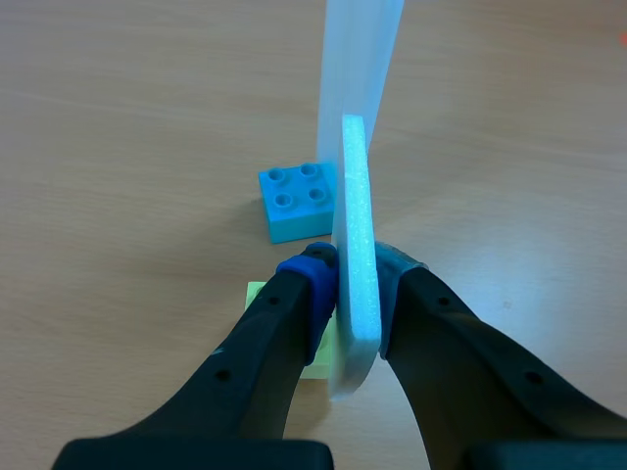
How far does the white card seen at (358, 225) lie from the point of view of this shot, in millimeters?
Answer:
~126 mm.
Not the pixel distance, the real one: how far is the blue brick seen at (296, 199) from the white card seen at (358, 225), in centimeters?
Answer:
~5.8 cm.
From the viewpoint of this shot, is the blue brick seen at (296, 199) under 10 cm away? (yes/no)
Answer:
No.
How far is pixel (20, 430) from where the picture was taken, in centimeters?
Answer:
~13.9 cm.
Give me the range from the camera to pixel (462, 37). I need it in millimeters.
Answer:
~308 mm.
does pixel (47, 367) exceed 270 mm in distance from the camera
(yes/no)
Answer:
No.
